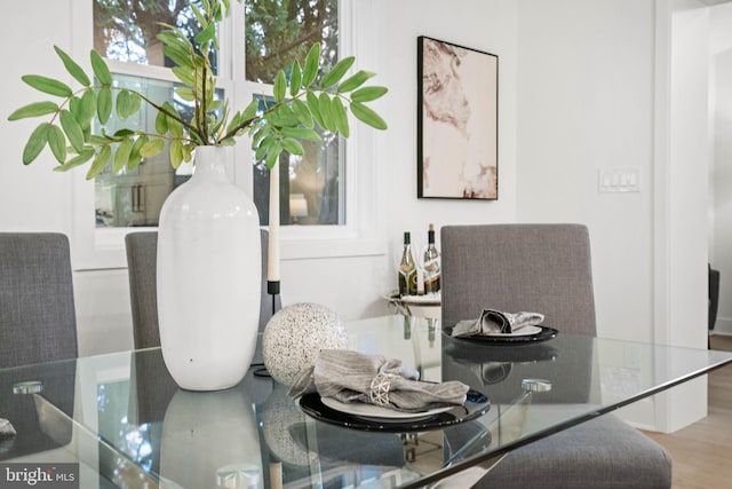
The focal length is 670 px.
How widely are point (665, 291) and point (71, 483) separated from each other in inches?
113

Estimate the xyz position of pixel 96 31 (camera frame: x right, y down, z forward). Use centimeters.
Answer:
(-92, -73, 227)

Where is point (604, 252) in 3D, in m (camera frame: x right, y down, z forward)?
(1.21, 0.04, 3.39)

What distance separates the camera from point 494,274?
1.93m

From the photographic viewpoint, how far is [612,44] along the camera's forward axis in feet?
11.0

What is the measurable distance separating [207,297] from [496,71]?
294 centimetres

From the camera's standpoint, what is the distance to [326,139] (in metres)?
2.98

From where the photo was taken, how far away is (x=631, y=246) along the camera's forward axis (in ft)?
10.8

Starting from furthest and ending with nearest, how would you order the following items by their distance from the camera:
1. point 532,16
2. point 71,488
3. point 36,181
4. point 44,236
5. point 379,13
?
point 532,16 → point 379,13 → point 36,181 → point 44,236 → point 71,488

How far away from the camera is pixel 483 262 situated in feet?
6.32

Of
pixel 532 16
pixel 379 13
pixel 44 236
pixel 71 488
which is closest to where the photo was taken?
pixel 71 488

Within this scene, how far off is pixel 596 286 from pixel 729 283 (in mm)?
3401

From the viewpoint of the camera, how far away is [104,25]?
2.29m

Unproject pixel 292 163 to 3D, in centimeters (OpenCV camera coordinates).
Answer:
(-32, -35, 285)

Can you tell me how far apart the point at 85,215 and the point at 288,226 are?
2.88ft

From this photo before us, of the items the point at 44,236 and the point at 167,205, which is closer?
the point at 167,205

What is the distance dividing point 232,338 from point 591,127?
9.33ft

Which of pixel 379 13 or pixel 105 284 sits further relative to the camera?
pixel 379 13

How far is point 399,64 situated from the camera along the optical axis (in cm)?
314

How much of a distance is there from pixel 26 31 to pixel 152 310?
1.01m

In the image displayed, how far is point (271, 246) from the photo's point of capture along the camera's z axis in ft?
3.76

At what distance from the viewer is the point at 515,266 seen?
1930mm

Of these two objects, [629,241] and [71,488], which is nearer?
[71,488]
